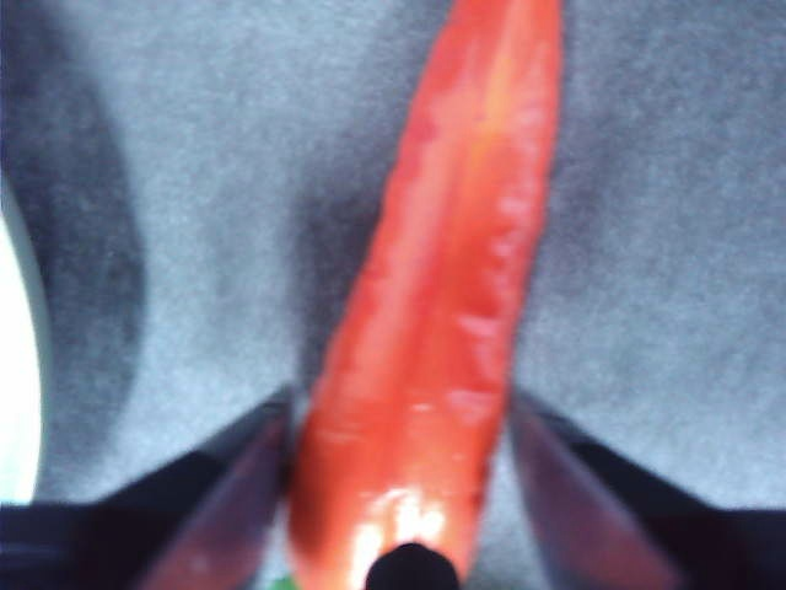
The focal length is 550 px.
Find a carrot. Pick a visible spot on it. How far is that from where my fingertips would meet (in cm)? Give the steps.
Where the fingertips would meet: pixel (402, 400), depth ≈ 13.4 cm
Carrot: pixel (430, 320), depth ≈ 9.4 cm
Ahead = object depth − fingertip depth = 9.4 − 13.4 = -4.0 cm
Right of the fingertips ≈ 0.5 cm
Down from the fingertips ≈ -2.1 cm
Distance = √(ahead² + right² + down²) = √((-4.0)² + 0.5² + (-2.1)²) = 4.5 cm
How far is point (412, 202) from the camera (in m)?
0.094
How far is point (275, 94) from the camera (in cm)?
12.1
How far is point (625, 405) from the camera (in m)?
0.131
